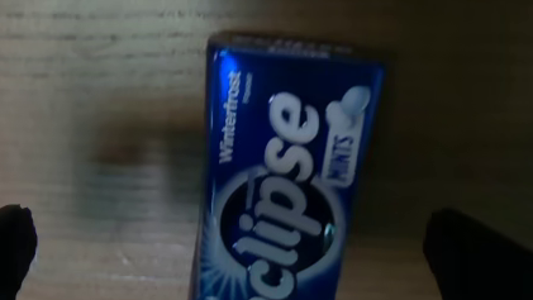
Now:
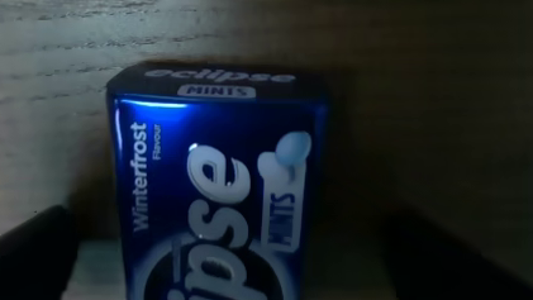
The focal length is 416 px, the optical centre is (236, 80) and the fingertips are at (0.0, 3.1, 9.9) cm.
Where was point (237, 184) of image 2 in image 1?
[308, 127]
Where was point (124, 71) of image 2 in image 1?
[213, 36]
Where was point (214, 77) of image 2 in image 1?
[290, 44]
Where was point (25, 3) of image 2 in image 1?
out of view
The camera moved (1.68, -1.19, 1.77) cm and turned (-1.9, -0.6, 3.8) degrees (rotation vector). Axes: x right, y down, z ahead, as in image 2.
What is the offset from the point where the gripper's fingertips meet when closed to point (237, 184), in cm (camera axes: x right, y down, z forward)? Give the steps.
Match in image 1: (308, 127)
Lens distortion: small
Corrected for the turn = (308, 127) rotated by (1.9, 0.6, -3.8) degrees = (315, 108)
Parallax in x = 315 - 237 = 78 px
Pixels from centre = 315 - 236 = 79 px
Depth = (focal length * move right - pixels from centre * move ahead) / parallax = (416 * 1.68 - 79 * 1.77) / 78 = (698.88 - 139.83) / 78 = 559.05 / 78 = 7.2 cm
Right of the camera = (x - centre x) * depth / focal length = (237 - 236) * 7.2 / 416 = 0.0 cm
Down from the camera = (y - centre y) * depth / focal length = (184 - 80) * 7.2 / 416 = 1.8 cm
From the fingertips = (right, down, depth) - fingertips = (0.0, 1.8, 7.2) - (0.0, 3.1, 9.9) = (0.0, -1.3, -2.7) cm
Between the fingers? no
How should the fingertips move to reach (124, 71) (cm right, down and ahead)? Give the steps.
Match in image 1: (213, 36)
Lens distortion: small
Corrected for the turn = (213, 36) rotated by (1.9, 0.6, -3.8) degrees = (214, 24)
Parallax in x = 214 - 124 = 90 px
Pixels from centre = 214 - 236 = -22 px
Depth = (focal length * move right - pixels from centre * move ahead) / parallax = (416 * 1.68 - (-22) * 1.77) / 90 = (698.88 - (-38.94)) / 90 = 737.82 / 90 = 8.2 cm
Right of the camera = (x - centre x) * depth / focal length = (124 - 236) * 8.2 / 416 = -2.2 cm
Down from the camera = (y - centre y) * depth / focal length = (71 - 80) * 8.2 / 416 = -0.2 cm
From the fingertips = (right, down, depth) - fingertips = (-2.2, -0.2, 8.2) - (0.0, 3.1, 9.9) = (-2.2, -3.3, -1.7) cm
Between the fingers? no
